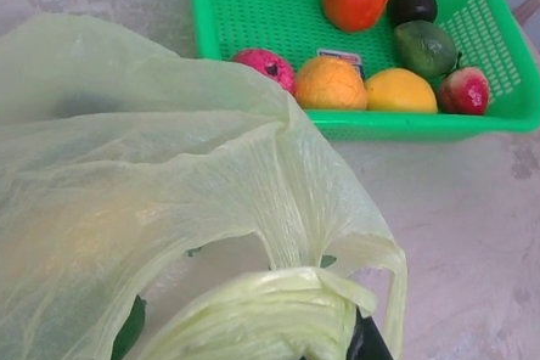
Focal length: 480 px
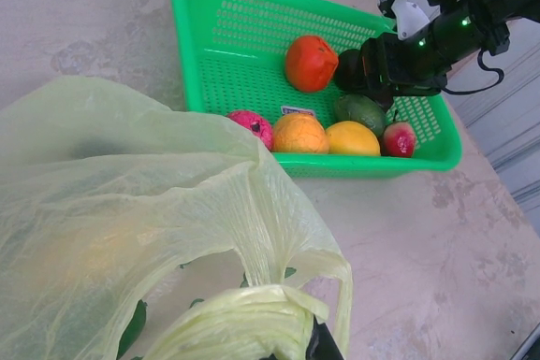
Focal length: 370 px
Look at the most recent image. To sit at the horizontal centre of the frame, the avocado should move left.
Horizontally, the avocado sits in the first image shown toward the right.
